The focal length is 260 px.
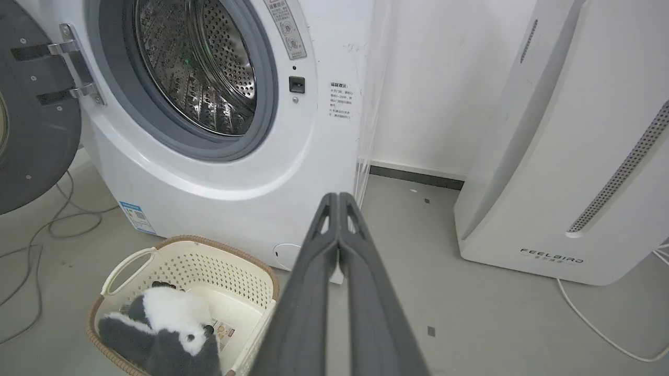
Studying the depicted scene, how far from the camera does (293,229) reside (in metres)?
0.53

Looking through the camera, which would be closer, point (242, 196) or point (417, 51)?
point (242, 196)

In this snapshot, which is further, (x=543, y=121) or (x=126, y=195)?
(x=126, y=195)

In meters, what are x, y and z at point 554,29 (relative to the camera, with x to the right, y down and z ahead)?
(0.366, -0.263, 0.405)

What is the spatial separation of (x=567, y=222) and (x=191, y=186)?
81.9cm

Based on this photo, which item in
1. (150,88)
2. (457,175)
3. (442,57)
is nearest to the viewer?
(150,88)

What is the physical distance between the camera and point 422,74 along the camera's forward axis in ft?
2.55

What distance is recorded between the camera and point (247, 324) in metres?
0.56

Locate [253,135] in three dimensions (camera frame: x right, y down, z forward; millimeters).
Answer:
(-137, -89, 436)

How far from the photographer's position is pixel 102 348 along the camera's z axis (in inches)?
14.66

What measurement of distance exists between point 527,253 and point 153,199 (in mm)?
927

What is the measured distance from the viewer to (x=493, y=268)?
70.6cm

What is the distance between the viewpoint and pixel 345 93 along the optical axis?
1.109 ft

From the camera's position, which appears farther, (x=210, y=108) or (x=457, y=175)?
(x=457, y=175)

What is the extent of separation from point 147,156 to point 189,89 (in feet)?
0.60

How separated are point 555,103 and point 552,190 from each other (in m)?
0.19

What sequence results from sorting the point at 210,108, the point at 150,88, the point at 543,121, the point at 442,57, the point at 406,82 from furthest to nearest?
1. the point at 406,82
2. the point at 442,57
3. the point at 210,108
4. the point at 150,88
5. the point at 543,121

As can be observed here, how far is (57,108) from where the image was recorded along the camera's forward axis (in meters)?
0.43

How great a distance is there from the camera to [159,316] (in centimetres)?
43.6

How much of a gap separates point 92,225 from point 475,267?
1157 mm

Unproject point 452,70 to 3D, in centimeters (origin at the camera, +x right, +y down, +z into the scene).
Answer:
(35.1, -34.6, 74.8)

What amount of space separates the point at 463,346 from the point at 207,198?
2.094ft

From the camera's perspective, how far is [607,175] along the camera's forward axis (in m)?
0.45
